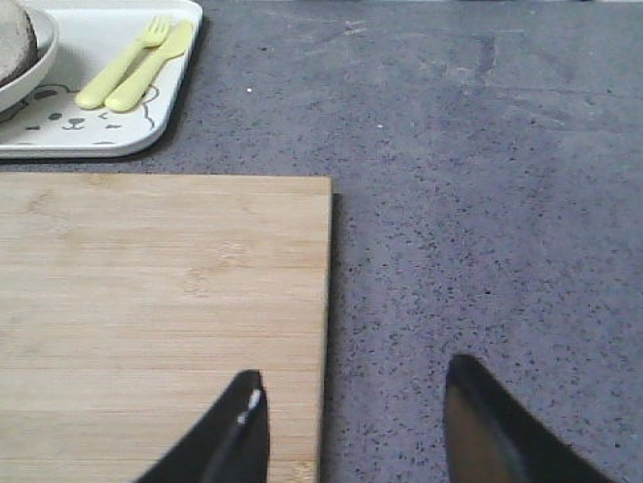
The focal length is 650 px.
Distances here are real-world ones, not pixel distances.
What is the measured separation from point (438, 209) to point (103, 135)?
246mm

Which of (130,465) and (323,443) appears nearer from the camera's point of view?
(130,465)

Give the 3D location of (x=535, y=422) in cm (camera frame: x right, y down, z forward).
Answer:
(2.9, 2.5, 8.8)

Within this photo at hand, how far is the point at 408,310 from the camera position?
346mm

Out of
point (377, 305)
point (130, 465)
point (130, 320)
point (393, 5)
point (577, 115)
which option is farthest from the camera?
point (393, 5)

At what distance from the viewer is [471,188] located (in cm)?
42.7

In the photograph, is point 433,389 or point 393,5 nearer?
point 433,389

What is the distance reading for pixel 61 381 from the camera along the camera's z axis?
0.299m

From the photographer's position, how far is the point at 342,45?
59.9cm

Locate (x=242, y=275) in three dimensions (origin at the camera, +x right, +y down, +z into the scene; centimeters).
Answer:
(-4.2, 1.8, 34.7)

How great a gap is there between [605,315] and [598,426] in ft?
0.233

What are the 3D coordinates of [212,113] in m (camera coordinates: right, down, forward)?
(-0.084, -0.099, 0.506)

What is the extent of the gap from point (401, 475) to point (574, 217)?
0.691 feet

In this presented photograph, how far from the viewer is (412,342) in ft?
1.082

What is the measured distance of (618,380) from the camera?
0.309 meters

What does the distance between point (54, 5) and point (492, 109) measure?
0.432 meters

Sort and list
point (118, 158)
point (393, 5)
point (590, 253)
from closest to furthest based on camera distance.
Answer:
point (590, 253) → point (118, 158) → point (393, 5)

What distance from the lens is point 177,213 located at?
0.387 meters

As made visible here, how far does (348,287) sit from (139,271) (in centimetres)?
11.2

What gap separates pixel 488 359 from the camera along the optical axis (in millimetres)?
321

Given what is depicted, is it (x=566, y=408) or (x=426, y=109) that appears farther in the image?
(x=426, y=109)

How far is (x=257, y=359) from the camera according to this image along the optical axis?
0.997 feet

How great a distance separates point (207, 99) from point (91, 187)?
0.489ft
